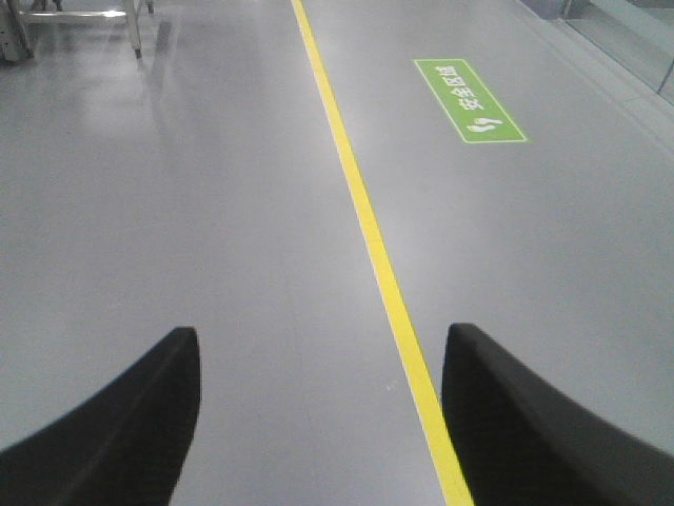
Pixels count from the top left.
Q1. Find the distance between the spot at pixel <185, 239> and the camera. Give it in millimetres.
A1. About 1541 mm.

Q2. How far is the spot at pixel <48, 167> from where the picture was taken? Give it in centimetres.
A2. About 176.3 cm.

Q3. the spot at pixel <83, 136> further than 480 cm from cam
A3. Nope.

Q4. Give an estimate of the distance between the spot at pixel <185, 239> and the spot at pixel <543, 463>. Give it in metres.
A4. About 1.531 m.

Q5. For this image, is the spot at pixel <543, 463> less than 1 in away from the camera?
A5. Nope.

